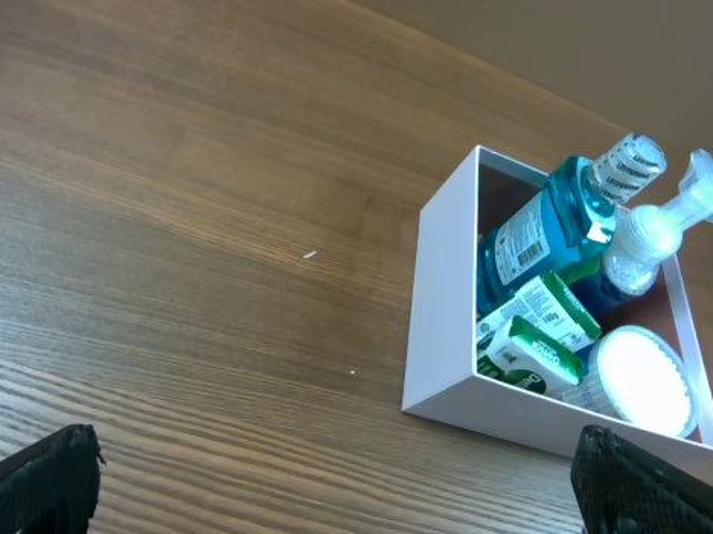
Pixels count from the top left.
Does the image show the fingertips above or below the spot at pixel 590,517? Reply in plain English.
In the image, the fingertips are above the spot at pixel 590,517.

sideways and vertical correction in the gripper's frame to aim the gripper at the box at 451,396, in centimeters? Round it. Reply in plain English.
The in-plane displacement from the gripper axis to the box at 451,396 amounts to 7 centimeters right and 13 centimeters down.

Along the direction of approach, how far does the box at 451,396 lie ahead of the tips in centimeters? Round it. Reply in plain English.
The approach depth from the fingertips to the box is about 17 centimeters.

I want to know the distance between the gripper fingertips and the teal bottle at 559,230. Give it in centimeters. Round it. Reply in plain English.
The distance separating the teal bottle at 559,230 from the fingertips is 29 centimeters.

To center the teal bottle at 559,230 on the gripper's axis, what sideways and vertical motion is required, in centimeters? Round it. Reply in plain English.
Aligning the claw with the teal bottle at 559,230 in the gripper frame takes 15 centimeters right and 5 centimeters down.

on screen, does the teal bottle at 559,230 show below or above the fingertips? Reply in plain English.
In the picture, the teal bottle at 559,230 is above the fingertips.

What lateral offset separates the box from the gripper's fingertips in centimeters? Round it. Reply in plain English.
The side-to-side move that centers the gripper on the box is 7 centimeters right.

